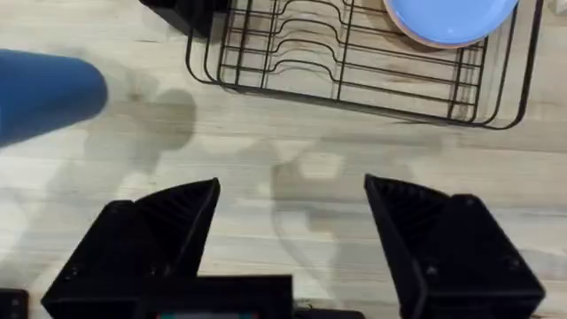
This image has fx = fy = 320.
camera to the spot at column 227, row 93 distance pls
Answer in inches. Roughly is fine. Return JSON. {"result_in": 19}
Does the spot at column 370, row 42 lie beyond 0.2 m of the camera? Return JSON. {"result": true}
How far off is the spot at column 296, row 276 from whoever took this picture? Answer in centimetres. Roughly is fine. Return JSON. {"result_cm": 47}
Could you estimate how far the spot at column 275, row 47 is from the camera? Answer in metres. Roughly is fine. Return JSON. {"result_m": 0.47}
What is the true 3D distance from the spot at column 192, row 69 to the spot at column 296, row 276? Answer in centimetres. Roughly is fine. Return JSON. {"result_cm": 34}
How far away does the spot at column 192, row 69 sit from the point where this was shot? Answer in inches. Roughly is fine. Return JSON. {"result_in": 19}
